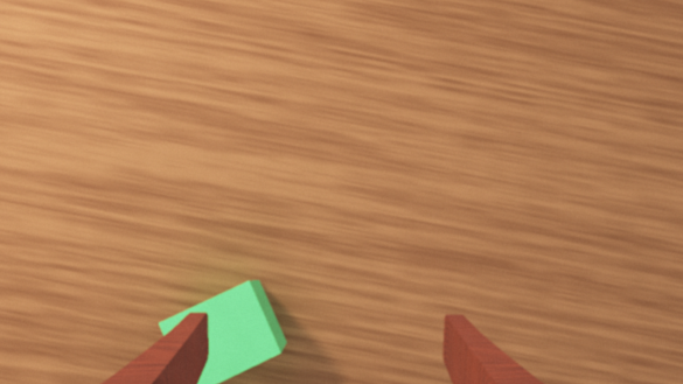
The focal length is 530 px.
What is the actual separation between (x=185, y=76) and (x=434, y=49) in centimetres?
13.7

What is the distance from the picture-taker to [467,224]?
11.02 inches

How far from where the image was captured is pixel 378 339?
270mm

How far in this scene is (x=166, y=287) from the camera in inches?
10.65

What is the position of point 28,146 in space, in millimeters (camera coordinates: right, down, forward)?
(-165, -24, 279)

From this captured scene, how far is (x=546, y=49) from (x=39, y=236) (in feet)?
0.946

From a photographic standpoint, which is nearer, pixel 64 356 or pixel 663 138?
pixel 64 356

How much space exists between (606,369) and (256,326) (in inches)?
6.99

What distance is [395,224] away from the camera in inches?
10.98

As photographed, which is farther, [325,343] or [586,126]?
[586,126]

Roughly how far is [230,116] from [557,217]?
18.1 centimetres

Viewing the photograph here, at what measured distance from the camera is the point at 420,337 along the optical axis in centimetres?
27.0

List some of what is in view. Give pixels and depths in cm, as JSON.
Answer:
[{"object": "block", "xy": [236, 332], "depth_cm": 23.2}]

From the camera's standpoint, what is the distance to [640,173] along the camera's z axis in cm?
28.7

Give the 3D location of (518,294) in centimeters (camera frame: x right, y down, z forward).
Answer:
(9.1, 5.3, 27.5)

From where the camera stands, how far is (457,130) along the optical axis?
0.288 m

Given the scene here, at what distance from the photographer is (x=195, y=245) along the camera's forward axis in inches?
10.79
